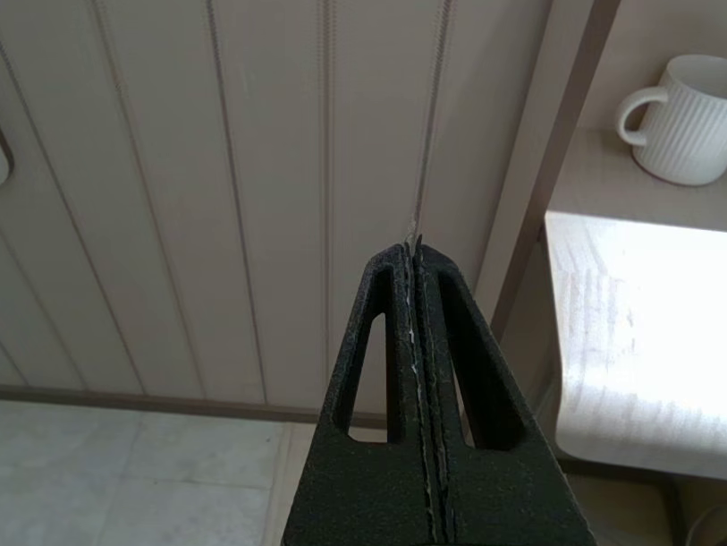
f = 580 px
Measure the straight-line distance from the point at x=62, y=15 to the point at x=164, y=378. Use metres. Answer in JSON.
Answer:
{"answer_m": 0.698}
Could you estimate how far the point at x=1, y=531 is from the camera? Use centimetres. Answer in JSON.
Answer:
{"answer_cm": 103.9}
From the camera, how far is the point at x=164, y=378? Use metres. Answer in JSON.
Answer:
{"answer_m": 1.122}
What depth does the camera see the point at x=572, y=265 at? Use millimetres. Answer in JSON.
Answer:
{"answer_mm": 502}
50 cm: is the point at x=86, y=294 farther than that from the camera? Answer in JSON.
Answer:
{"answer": true}
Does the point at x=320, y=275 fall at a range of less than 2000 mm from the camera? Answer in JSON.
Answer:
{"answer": true}
